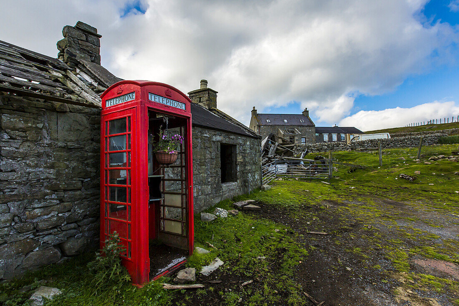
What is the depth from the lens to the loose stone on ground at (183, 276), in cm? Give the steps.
Edges: (173, 279), (195, 279)
True size across the line of sight ~ 34.7 cm
Apparent size = 195 - 173 = 22 px
Focal length ~ 200 px
Distance = focal length * true size / apparent size = 200 * 34.7 / 22 = 315.5 cm
